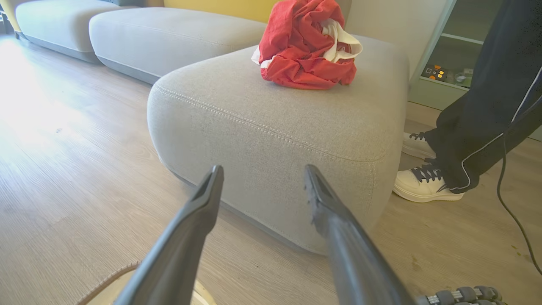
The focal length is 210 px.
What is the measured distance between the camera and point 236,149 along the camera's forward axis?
0.39m

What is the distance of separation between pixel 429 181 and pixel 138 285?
859mm

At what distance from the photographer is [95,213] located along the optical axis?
1.833 ft

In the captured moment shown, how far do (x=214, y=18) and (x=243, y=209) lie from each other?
3.497 ft

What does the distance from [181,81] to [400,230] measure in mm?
733

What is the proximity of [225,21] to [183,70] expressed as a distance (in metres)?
0.73

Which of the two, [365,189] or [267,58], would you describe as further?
[267,58]

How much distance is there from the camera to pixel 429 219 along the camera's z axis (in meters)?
0.66

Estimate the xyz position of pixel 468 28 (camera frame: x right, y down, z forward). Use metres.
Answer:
(1.128, -0.666, 1.106)

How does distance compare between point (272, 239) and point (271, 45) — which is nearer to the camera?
point (271, 45)

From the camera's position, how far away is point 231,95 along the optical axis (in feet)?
1.33

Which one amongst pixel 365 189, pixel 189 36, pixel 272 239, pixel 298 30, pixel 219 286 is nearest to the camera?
pixel 365 189

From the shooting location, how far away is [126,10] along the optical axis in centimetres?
117.4

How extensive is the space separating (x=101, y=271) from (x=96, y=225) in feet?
0.44

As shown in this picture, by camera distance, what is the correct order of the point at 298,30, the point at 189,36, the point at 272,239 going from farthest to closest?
the point at 189,36 → the point at 272,239 → the point at 298,30

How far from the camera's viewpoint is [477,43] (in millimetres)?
1120

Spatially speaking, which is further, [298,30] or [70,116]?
[70,116]

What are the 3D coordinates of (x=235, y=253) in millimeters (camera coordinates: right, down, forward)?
(-86, 270, 516)

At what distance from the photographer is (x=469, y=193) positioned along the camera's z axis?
2.482ft

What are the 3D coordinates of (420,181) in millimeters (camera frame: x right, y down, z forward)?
(515, 121, 696)

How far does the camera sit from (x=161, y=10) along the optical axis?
3.993ft

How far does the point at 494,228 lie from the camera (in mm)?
637

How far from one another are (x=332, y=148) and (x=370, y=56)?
1.763 feet
